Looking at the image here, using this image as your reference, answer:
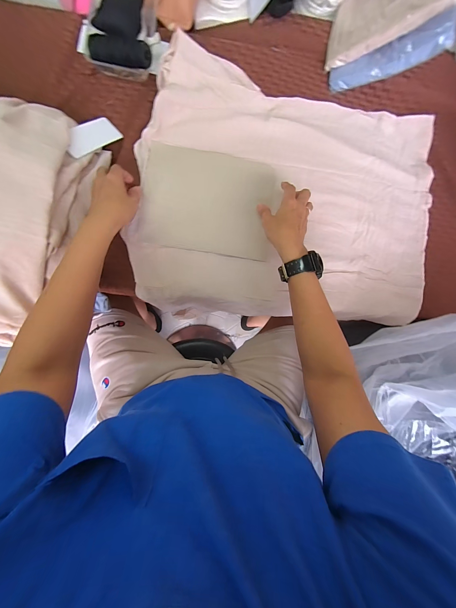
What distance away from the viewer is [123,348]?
532mm

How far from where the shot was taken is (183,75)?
463mm

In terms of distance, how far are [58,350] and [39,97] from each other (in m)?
0.48

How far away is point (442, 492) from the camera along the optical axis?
0.21 metres

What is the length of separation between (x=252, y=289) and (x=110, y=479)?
363 millimetres

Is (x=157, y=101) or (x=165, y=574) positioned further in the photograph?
(x=157, y=101)

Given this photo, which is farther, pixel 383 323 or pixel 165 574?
pixel 383 323

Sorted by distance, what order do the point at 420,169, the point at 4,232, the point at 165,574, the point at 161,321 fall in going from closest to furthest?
the point at 165,574 < the point at 4,232 < the point at 420,169 < the point at 161,321

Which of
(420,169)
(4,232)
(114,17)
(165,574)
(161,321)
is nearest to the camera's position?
(165,574)

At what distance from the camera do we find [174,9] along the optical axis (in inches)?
19.30

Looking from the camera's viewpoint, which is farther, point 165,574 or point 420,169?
point 420,169

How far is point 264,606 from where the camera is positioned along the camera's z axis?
0.15 metres

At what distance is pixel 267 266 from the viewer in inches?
19.04

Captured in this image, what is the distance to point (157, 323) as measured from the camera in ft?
3.38

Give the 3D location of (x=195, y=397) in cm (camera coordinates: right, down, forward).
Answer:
(-5.0, 14.6, 37.8)

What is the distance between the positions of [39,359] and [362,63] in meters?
0.78

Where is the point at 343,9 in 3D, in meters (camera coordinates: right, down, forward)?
(0.240, -0.613, 0.504)

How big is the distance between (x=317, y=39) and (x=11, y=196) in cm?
66.9

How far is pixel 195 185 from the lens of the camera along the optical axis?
490 millimetres

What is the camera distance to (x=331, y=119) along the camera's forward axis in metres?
0.52

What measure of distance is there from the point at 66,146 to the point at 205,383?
454 mm

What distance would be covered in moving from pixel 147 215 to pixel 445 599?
547mm

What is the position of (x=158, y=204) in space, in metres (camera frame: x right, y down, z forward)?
(-0.136, -0.195, 0.472)
